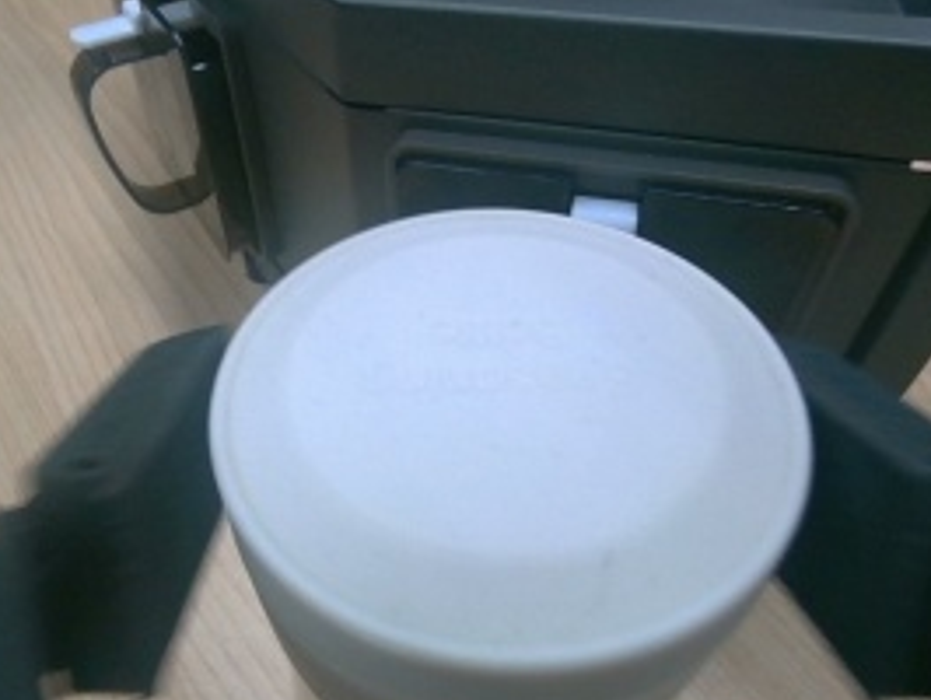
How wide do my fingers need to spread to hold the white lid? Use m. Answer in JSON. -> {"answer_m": 0.060}
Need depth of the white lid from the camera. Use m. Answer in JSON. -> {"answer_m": 0.077}
